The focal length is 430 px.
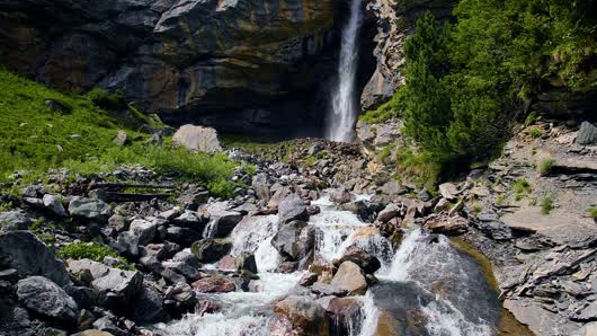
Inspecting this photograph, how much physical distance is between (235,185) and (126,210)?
8569 millimetres

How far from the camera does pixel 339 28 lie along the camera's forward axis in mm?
48662

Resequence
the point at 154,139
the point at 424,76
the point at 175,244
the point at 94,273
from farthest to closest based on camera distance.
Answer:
the point at 154,139 > the point at 424,76 > the point at 175,244 > the point at 94,273

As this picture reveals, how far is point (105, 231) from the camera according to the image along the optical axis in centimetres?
1524

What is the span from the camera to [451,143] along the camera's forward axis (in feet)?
65.7

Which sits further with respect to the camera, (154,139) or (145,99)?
(145,99)

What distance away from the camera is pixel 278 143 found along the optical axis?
5073 centimetres

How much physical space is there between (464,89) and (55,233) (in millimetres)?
18108

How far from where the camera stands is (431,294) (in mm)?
13958

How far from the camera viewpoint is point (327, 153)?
41.3m

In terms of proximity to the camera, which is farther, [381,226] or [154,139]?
[154,139]

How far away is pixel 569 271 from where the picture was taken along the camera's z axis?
486 inches

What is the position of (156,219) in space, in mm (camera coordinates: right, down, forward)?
(-5967, 2154, 18193)

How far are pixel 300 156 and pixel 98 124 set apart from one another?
18.7 metres

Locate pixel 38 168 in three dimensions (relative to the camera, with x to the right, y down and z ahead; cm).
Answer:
(-1233, 3, 2084)

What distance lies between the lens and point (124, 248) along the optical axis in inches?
568

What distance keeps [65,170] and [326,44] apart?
113ft

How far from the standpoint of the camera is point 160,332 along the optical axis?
36.1ft

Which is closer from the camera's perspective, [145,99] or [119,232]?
[119,232]

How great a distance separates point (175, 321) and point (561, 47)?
16298 millimetres

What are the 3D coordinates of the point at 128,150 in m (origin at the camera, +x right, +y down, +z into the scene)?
(-11.07, -1.14, 28.42)

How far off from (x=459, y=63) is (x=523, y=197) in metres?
10.1

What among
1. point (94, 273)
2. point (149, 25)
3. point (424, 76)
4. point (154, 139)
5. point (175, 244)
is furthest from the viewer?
point (149, 25)
